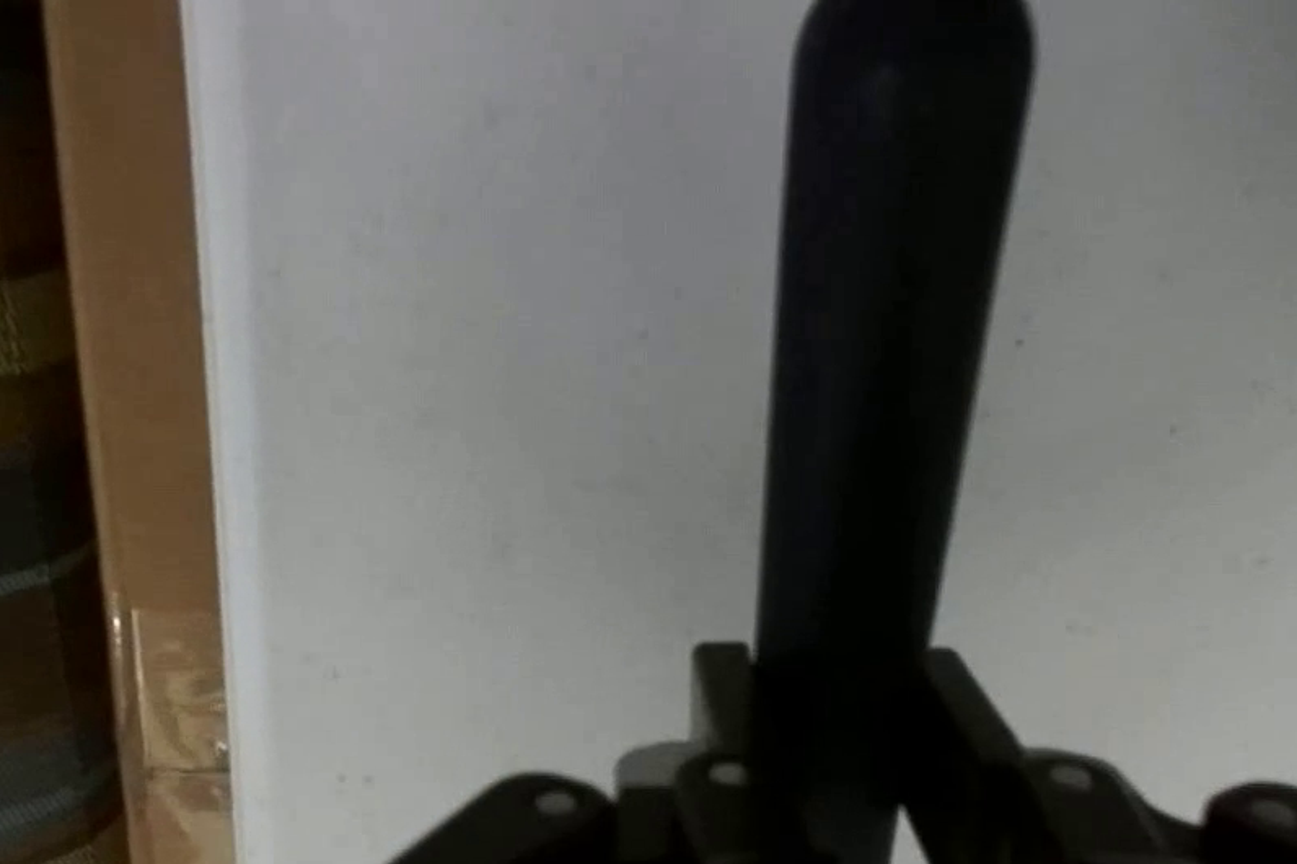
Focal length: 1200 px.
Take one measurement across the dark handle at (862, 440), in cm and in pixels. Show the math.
Physical size ≈ 2.2 cm
Edge pixels: (770, 428), (962, 454)
Size in pixels = sqrt((962 - 770)^2 + (454 - 428)^2) = 194 px
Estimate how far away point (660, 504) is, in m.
0.189
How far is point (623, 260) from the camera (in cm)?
17.2
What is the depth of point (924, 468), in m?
0.135
